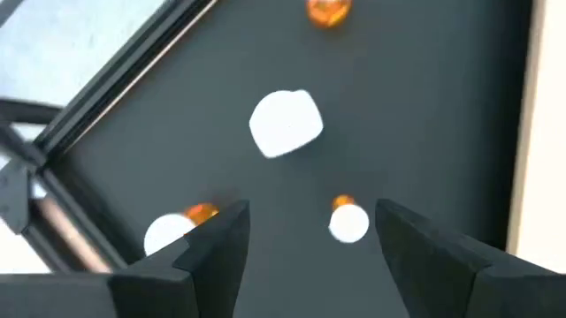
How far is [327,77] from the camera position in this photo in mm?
265

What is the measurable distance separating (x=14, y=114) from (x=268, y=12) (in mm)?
273

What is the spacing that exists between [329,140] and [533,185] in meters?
0.158

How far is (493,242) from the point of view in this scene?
25.8 centimetres

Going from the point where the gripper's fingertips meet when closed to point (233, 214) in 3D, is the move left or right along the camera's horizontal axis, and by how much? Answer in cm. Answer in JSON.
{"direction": "left", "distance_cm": 2.6}

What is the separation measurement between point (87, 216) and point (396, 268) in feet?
1.007

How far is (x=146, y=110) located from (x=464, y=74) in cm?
30.2

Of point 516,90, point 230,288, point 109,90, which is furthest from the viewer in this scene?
point 109,90

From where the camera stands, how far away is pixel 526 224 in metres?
0.211

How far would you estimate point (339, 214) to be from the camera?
0.212 meters

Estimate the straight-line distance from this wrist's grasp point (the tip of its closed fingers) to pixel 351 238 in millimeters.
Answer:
115

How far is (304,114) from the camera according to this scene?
0.634ft

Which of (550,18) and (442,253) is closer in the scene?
(442,253)

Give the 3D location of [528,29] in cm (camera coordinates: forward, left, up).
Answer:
(24.2, -20.7, 11.3)

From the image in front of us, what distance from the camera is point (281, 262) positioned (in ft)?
0.929

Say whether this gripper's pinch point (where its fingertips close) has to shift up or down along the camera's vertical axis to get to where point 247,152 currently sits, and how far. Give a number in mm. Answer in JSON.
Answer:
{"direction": "up", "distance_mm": 29}

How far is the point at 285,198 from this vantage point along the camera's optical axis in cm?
27.8

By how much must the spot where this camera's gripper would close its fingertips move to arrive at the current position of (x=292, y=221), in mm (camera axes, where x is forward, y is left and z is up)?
(170, 3, -38)

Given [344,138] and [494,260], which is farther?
[344,138]

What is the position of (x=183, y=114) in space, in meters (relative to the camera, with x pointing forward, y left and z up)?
(0.284, 0.101, 0.048)

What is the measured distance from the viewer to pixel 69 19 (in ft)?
3.757

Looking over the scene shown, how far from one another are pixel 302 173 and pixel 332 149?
0.037 m

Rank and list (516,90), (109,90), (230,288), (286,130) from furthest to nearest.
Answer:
(109,90) > (516,90) > (286,130) > (230,288)

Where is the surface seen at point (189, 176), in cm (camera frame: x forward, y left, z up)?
(28.8, 9.6, -1.4)

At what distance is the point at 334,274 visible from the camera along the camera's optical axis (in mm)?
278

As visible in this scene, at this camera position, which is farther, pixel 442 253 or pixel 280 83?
pixel 280 83

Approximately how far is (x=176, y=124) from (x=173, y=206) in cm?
8.3
